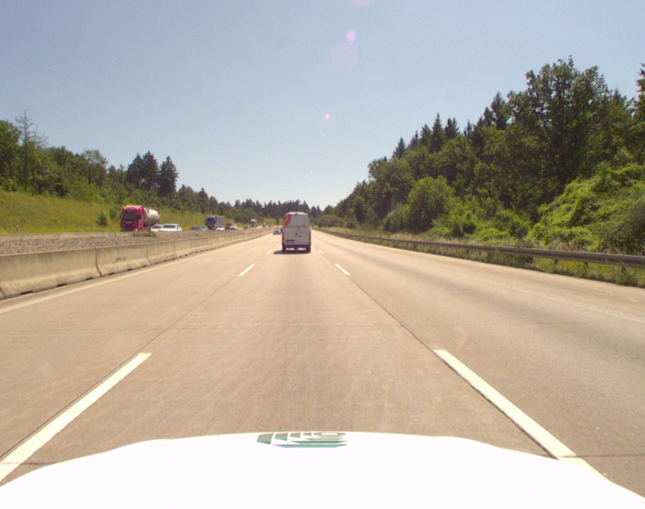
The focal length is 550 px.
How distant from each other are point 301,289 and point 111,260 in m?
9.35

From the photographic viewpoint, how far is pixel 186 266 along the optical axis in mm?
23336

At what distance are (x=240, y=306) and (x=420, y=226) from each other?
176 ft

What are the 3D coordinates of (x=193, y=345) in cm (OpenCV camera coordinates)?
(-174, 118, 728)

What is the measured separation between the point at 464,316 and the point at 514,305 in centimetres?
187

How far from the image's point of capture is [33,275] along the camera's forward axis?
46.3ft

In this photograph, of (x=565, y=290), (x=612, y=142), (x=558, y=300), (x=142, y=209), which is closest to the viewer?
(x=558, y=300)

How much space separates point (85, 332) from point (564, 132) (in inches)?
2257

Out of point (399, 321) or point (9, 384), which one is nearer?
point (9, 384)

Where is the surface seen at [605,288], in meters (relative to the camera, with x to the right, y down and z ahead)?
(6.75, 0.79, 13.58)

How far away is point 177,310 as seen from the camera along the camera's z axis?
1050 centimetres

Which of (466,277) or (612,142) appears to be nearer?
(466,277)

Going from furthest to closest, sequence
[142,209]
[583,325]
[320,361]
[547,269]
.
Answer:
1. [142,209]
2. [547,269]
3. [583,325]
4. [320,361]

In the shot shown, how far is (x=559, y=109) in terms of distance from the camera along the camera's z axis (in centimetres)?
5666

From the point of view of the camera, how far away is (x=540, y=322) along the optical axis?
29.4 ft

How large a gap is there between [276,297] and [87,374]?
6866mm

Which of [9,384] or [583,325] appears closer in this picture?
[9,384]

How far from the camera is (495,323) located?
8973mm

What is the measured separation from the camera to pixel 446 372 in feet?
19.7

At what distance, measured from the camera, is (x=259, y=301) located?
11680 millimetres

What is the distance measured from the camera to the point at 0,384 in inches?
217

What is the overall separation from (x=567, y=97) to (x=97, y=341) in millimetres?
57636

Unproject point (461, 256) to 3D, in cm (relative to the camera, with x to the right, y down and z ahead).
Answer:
(717, 5, 2905)
